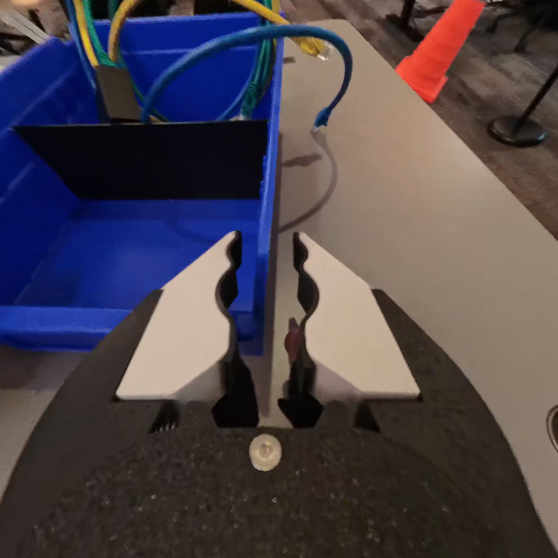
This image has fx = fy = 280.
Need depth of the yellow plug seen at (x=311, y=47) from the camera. Its depth is about 18 cm.
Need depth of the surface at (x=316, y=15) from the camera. Its depth is about 243 cm.
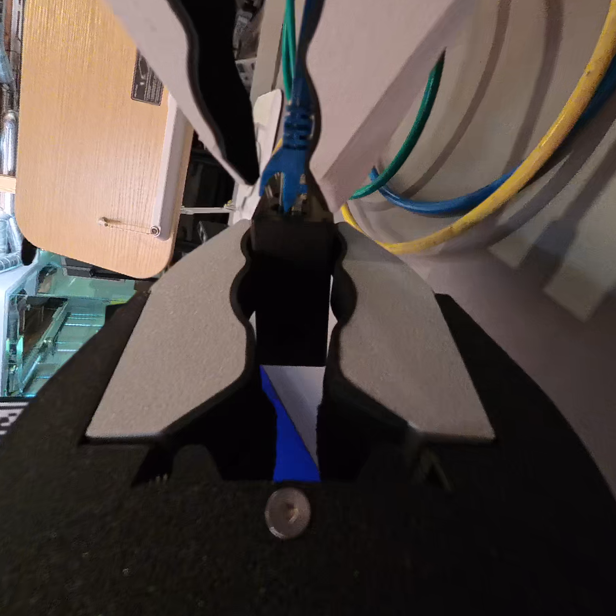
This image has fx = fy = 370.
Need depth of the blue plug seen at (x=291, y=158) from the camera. Its depth is about 10 cm.
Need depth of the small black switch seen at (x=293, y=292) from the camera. Its depth is about 11 cm.
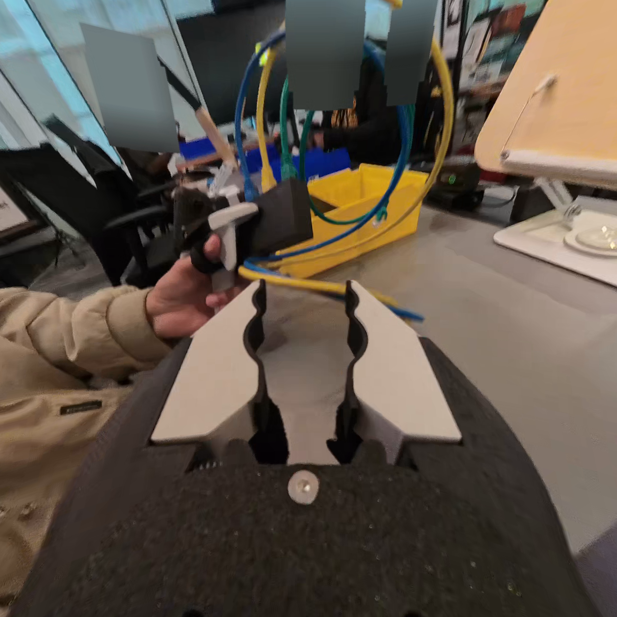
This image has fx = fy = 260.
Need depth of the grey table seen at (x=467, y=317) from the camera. Its depth is about 32 cm.
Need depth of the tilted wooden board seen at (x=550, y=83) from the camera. Its depth is about 32 cm.
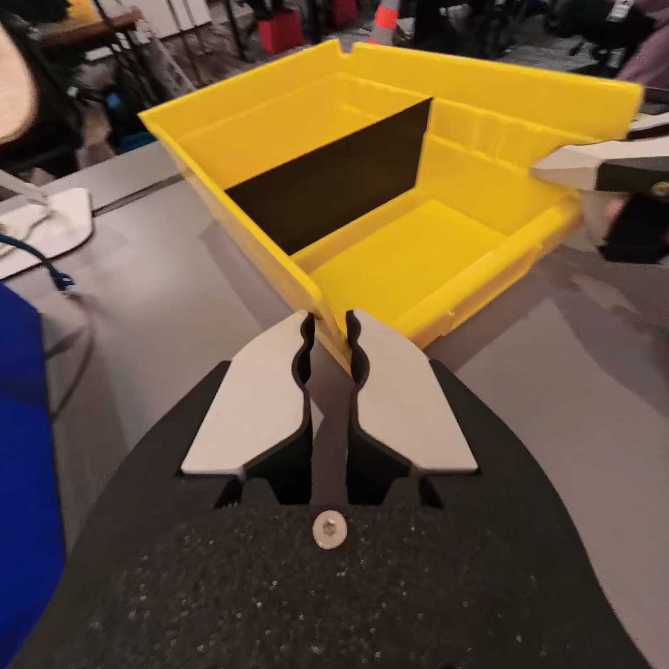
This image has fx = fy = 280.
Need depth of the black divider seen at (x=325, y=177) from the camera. Its depth is about 23 cm.
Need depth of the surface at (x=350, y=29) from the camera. Its depth is about 337 cm.
